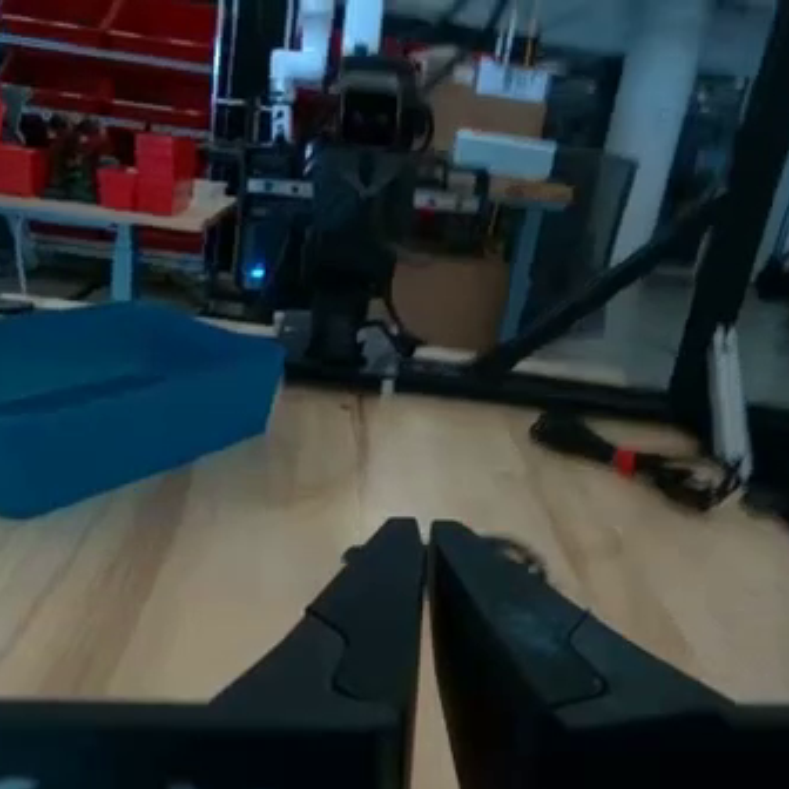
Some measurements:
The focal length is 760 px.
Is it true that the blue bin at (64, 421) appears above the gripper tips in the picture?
Yep.
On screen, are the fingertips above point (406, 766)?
Yep.
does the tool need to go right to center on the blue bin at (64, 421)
Nope
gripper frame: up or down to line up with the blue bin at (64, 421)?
It's down in the gripper's frame.
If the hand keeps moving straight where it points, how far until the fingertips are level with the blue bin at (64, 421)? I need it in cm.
About 32.6 cm along the axis.
